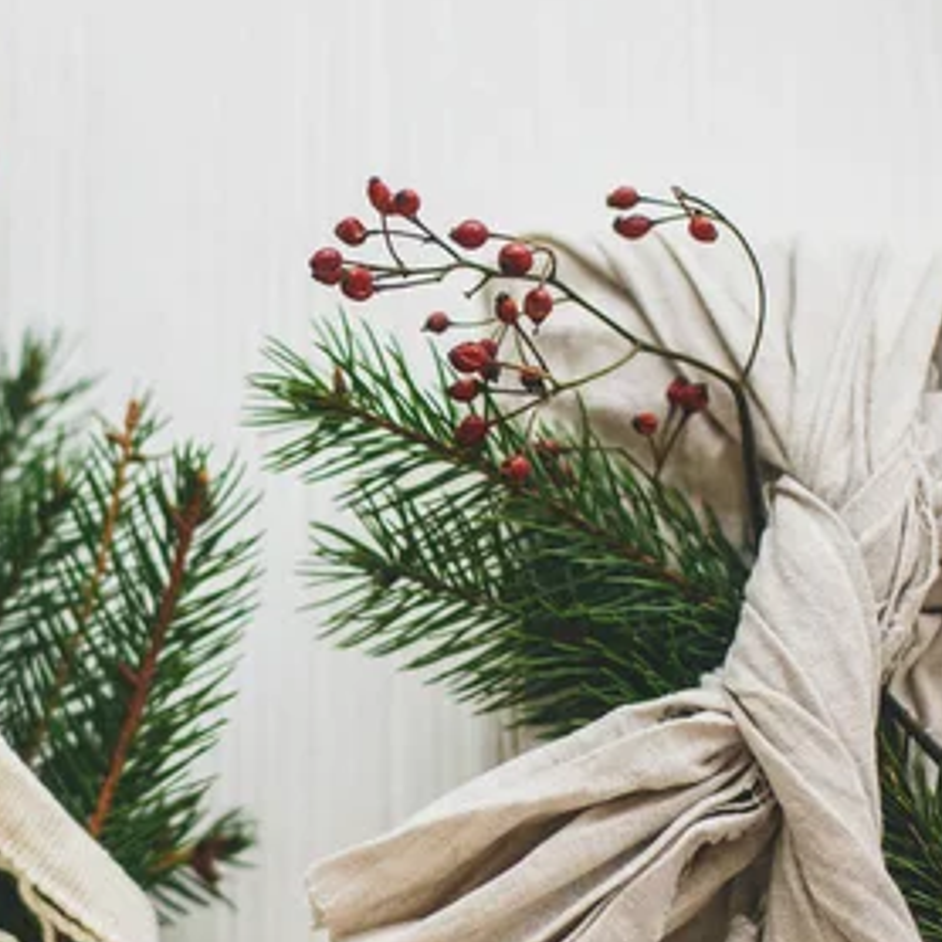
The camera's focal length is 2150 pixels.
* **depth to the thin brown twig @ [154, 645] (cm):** 54.3
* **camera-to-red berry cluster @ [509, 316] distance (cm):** 48.5
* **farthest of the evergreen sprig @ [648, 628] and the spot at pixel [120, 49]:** spot at pixel [120, 49]
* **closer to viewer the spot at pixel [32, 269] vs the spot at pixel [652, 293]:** spot at pixel [652, 293]
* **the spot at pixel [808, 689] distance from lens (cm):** 49.7
